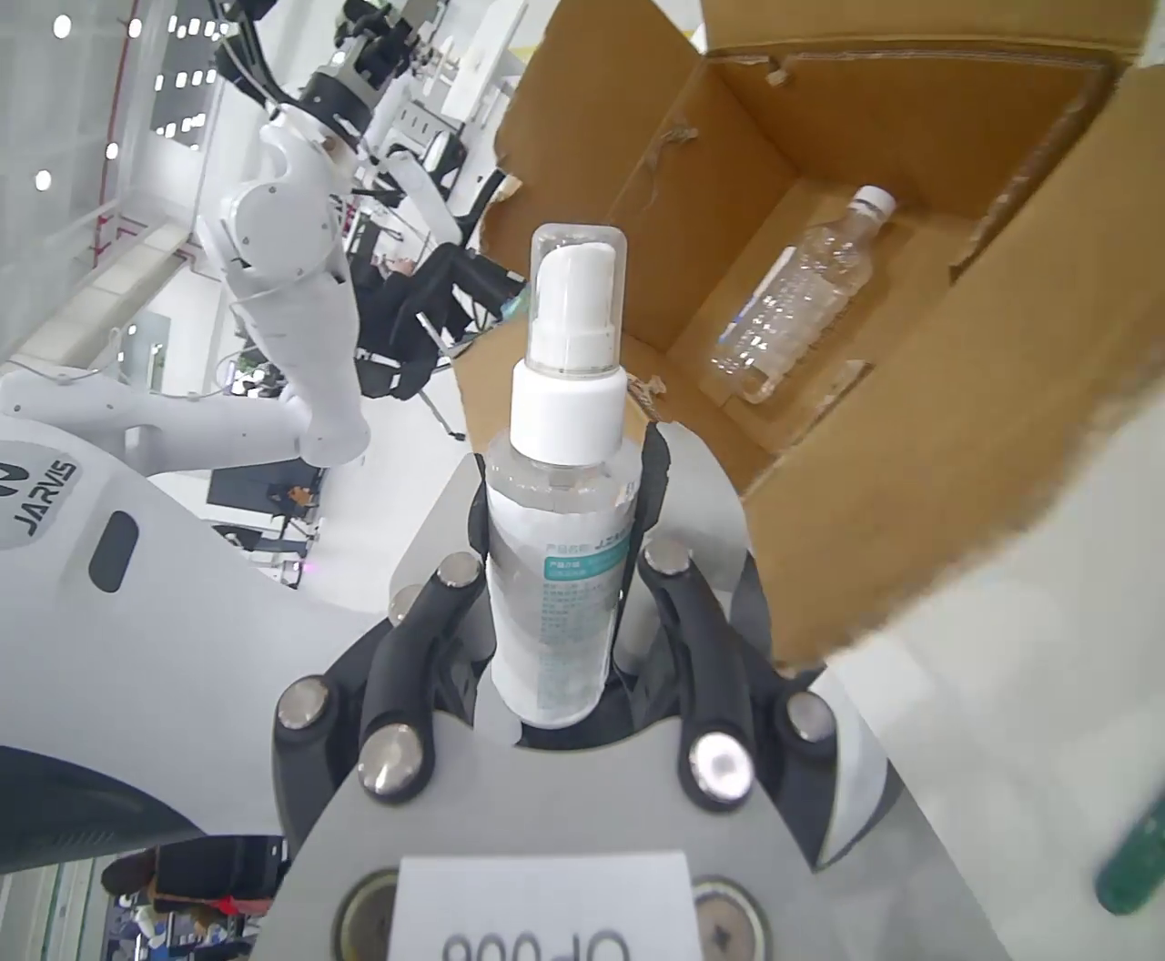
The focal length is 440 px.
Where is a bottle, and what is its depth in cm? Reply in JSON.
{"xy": [564, 469], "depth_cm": 9.7}
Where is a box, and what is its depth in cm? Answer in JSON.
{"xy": [980, 78], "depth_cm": 17.2}
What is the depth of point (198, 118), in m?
5.06
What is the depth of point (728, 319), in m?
0.45
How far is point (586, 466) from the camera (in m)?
0.10
